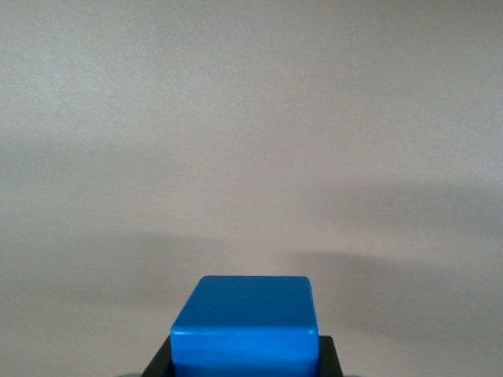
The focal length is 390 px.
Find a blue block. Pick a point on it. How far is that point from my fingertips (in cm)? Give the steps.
Where the fingertips would meet: pixel (252, 357), depth ≈ 16.4 cm
Blue block: pixel (245, 332), depth ≈ 12.8 cm
Ahead = object depth - fingertip depth = 12.8 - 16.4 = -3.6 cm
Right of the fingertips ≈ 0.0 cm
Down from the fingertips ≈ -2.1 cm
Distance = sqrt(ahead^2 + right^2 + down^2) = sqrt((-3.6)^2 + 0.0^2 + (-2.1)^2) = 4.2 cm
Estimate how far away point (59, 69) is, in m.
0.262
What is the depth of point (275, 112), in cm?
26.3
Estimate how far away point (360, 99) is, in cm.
25.9
